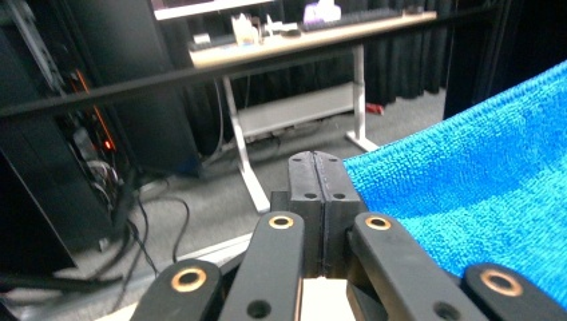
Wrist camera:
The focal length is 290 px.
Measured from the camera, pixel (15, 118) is 0.74 metres away.
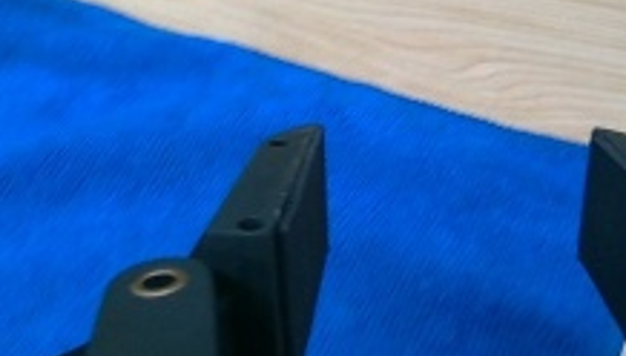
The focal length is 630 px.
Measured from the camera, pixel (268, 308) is 0.08 metres away.
